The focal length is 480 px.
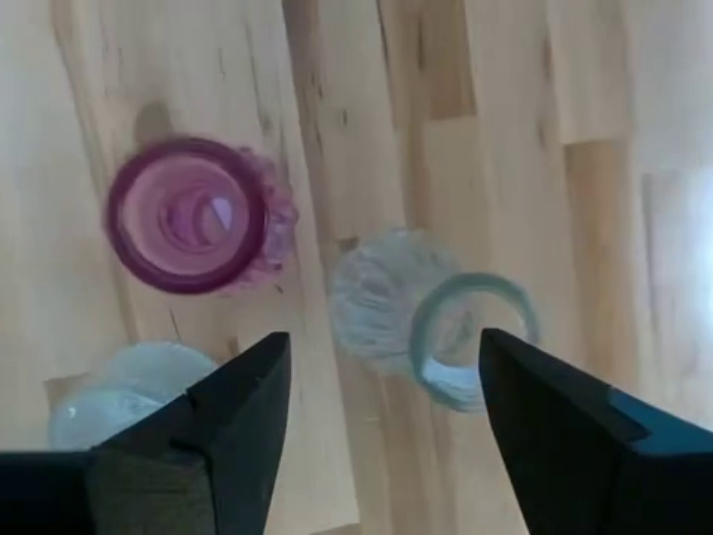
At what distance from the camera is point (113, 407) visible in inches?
5.97

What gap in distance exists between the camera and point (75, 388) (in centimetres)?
21.5

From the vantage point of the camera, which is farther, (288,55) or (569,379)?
(288,55)

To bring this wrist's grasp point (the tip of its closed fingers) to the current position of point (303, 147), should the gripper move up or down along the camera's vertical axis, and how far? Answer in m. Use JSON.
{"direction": "up", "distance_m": 0.075}

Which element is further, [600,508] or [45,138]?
[45,138]

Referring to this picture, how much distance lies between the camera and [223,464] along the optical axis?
0.06m

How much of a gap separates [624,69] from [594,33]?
0.03 metres

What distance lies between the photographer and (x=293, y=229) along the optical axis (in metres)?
0.23

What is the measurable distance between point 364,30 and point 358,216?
0.09 meters

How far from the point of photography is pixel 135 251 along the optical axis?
11.2 centimetres

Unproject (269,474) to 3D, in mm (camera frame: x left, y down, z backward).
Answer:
(16, 38, -87)

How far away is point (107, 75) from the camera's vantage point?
8.17 inches

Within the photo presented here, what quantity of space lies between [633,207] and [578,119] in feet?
0.18

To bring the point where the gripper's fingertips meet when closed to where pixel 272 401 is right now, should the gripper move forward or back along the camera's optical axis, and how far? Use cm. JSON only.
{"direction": "back", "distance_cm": 2.3}

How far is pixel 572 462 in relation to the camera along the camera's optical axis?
7.1 centimetres

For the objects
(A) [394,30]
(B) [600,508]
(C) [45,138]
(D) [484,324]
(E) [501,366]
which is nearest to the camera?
(B) [600,508]

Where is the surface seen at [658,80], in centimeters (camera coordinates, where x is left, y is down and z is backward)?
(-16.0, -9.9, -25.8)

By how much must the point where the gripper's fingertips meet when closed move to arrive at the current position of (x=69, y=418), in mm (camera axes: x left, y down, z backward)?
(101, 31, -43)

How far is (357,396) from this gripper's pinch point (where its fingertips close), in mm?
139

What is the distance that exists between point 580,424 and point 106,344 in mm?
208

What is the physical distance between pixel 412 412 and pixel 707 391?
176 mm

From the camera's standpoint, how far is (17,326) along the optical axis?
0.683 feet

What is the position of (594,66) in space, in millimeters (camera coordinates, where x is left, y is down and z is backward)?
(-123, -104, -250)

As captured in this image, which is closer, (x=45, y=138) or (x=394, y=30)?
(x=45, y=138)

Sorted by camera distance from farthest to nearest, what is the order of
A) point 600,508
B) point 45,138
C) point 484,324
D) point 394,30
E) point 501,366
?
point 484,324, point 394,30, point 45,138, point 501,366, point 600,508

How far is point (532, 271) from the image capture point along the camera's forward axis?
0.25m

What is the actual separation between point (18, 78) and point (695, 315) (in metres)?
0.36
